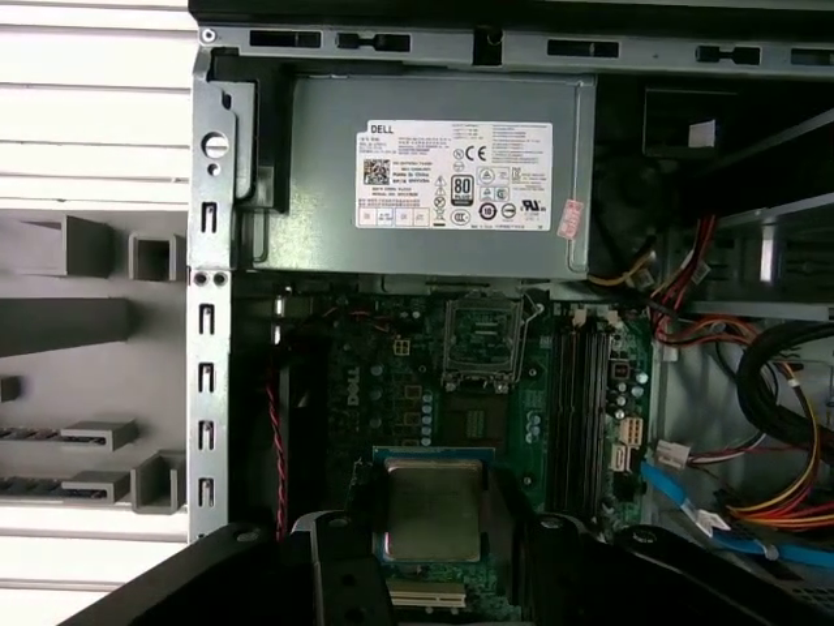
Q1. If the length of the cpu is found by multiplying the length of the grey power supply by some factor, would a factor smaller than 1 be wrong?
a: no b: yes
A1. a: no

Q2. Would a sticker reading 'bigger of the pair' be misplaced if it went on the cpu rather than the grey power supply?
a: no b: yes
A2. b: yes

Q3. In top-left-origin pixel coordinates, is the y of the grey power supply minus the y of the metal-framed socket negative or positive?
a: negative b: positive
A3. a: negative

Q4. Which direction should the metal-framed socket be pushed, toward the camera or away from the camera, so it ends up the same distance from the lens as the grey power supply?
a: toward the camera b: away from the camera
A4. a: toward the camera

